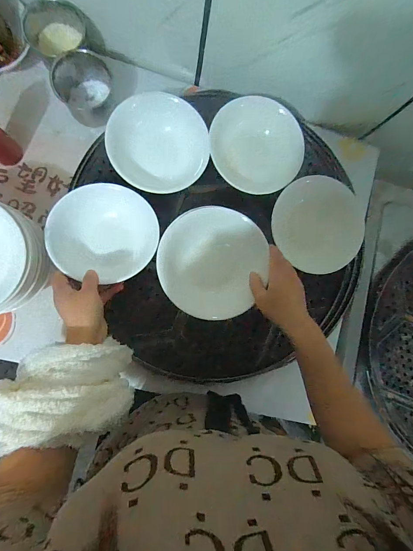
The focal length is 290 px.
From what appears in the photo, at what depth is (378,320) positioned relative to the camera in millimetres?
607

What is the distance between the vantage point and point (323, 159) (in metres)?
0.598

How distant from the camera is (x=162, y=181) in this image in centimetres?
49.5

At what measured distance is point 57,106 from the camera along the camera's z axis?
1.790ft

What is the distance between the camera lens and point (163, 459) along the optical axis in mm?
211

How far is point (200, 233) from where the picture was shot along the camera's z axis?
45.9 centimetres

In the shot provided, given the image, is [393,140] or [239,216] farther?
[393,140]

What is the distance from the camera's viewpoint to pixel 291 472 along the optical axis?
0.217m

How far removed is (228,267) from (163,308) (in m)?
0.149

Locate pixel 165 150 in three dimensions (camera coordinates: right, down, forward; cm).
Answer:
(-6.9, -21.3, 49.3)

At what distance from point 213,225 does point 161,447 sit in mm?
321

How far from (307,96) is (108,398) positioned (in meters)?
0.677

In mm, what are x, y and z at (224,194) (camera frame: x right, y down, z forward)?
(34, -154, 547)

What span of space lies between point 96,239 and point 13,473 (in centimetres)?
31.7

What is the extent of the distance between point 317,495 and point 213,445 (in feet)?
0.265

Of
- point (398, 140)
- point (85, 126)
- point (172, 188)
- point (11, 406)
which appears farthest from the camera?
point (398, 140)

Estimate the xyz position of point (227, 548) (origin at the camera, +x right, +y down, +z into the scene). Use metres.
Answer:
(0.012, 0.158, 0.168)

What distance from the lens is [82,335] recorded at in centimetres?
38.0

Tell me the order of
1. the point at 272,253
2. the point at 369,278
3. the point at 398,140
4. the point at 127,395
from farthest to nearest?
the point at 398,140, the point at 369,278, the point at 272,253, the point at 127,395

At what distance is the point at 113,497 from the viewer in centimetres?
19.0

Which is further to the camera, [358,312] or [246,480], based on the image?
[358,312]

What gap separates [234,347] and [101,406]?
0.865ft

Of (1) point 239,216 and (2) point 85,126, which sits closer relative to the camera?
(1) point 239,216
